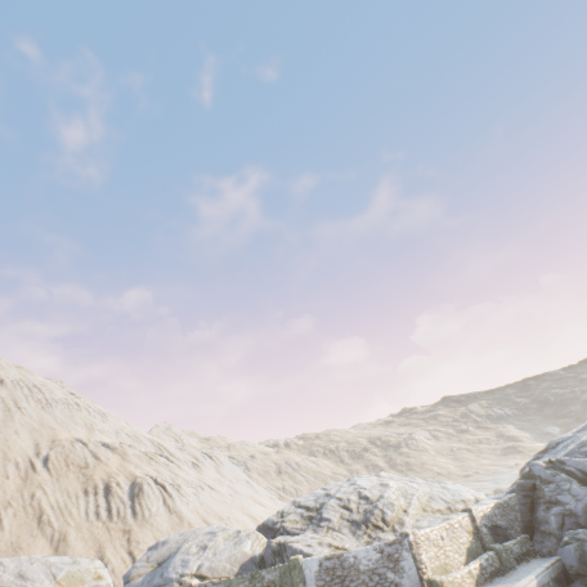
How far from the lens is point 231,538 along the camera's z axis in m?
26.2

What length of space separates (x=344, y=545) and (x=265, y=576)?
5571 mm

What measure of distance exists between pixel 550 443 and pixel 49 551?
47733mm

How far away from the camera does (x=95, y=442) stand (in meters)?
63.7

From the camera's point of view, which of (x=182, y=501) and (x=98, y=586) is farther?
(x=182, y=501)

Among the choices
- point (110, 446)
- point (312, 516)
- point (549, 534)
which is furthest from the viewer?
point (110, 446)

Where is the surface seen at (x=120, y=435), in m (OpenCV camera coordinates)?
(-33.74, 28.08, 76.73)

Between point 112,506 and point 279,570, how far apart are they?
3558 centimetres

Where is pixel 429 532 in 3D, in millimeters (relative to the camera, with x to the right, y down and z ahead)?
(6985, 12470, 20401)

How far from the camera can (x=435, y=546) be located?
20.1 meters

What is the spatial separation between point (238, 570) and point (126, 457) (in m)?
44.1

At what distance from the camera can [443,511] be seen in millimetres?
28954

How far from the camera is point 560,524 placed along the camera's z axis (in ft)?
69.7

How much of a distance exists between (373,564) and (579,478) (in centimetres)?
1298

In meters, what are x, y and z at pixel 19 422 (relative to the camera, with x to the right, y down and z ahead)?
(-44.69, 21.47, 64.18)

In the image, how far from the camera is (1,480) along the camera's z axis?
48.6 metres

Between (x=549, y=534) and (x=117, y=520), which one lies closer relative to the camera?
(x=549, y=534)

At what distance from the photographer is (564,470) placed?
77.7 feet

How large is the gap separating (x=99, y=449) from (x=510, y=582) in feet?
196

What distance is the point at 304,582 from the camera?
64.2 feet

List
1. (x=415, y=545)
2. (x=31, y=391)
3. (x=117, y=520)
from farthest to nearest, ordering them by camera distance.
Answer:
1. (x=31, y=391)
2. (x=117, y=520)
3. (x=415, y=545)

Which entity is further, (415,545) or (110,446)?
(110,446)

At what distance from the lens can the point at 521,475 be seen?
2663 cm
